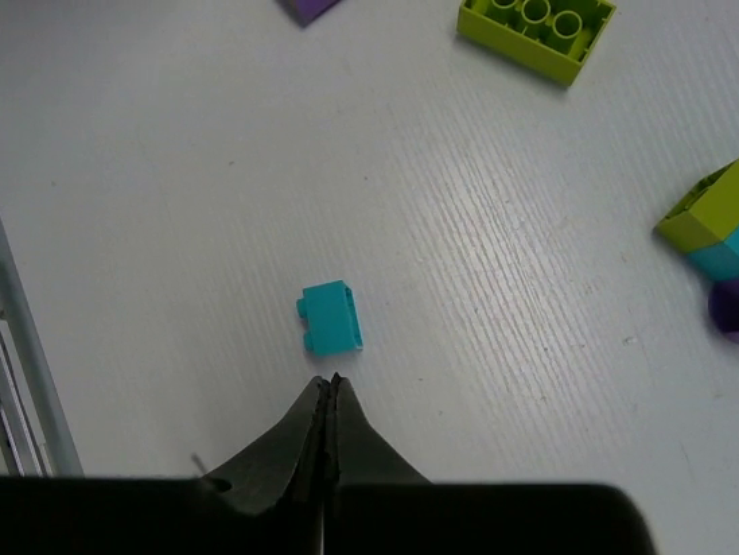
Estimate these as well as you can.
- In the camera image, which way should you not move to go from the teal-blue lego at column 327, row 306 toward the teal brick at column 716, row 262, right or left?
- left
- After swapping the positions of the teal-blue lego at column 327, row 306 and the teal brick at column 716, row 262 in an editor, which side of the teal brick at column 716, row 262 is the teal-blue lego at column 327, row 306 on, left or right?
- right
